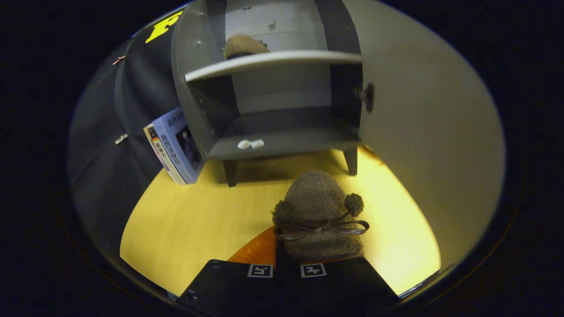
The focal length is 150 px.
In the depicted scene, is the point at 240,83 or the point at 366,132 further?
the point at 240,83

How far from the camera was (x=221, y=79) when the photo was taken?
0.383m

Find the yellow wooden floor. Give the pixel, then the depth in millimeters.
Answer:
(183, 221), 293 millimeters

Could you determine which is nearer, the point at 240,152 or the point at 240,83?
the point at 240,152

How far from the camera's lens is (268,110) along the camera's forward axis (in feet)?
1.845

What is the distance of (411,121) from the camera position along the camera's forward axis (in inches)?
5.57

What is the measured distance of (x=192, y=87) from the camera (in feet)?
0.804

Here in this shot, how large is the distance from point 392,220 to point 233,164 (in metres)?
0.435

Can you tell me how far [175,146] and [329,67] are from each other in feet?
1.941

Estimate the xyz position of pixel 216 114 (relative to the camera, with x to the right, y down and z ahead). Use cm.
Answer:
(-17.5, -13.5, 36.2)

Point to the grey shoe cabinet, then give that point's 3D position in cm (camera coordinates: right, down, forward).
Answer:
(265, 106), at (-6.4, -23.4, 55.5)

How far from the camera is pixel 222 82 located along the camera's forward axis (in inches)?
15.45

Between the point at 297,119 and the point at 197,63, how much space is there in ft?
1.112

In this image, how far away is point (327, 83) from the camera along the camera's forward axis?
0.487 m

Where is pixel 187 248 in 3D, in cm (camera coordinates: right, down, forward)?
(-21.3, 22.4, 22.4)

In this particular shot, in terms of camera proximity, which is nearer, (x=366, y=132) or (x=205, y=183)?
(x=366, y=132)

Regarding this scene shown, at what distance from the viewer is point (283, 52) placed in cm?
20.8

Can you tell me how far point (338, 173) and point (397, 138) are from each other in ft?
0.774

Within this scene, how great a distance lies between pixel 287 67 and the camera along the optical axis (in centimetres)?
45.5
